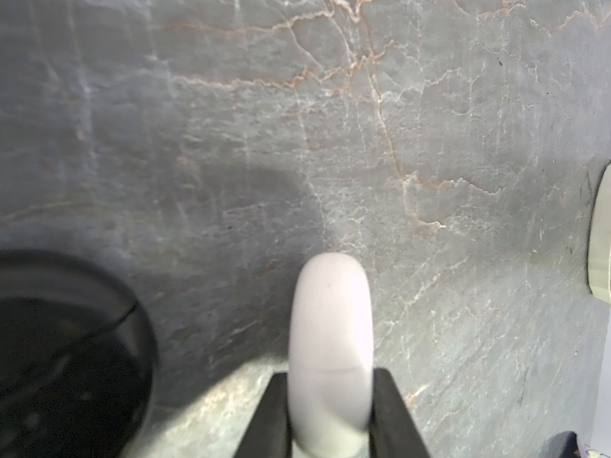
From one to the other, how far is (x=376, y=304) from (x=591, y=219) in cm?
34.8

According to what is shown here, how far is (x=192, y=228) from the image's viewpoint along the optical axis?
91mm

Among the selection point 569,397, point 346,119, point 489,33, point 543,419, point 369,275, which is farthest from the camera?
point 569,397

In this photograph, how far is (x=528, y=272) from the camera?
0.815 feet

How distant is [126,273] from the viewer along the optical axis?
83 millimetres

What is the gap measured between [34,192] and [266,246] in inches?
2.23

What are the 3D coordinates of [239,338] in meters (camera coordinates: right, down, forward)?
(-0.019, 0.030, 0.105)

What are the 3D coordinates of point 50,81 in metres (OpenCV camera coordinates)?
(-0.051, -0.028, 0.069)

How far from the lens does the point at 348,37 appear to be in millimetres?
112

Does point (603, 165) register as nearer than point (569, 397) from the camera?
Yes

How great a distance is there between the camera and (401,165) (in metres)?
0.139

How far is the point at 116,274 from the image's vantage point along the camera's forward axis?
0.082 m

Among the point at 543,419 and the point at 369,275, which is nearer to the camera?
the point at 369,275

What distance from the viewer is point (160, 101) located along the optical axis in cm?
8.1

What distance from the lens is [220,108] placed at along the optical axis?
90 millimetres

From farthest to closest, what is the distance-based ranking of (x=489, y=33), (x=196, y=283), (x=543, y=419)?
(x=543, y=419), (x=489, y=33), (x=196, y=283)

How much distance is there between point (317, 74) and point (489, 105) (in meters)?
0.124

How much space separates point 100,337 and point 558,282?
1.188 feet

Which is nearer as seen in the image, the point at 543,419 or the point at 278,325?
the point at 278,325

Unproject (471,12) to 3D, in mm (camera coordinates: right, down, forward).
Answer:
(83, -101, 155)

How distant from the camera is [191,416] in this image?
10.0 cm

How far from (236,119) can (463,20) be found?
0.131 meters
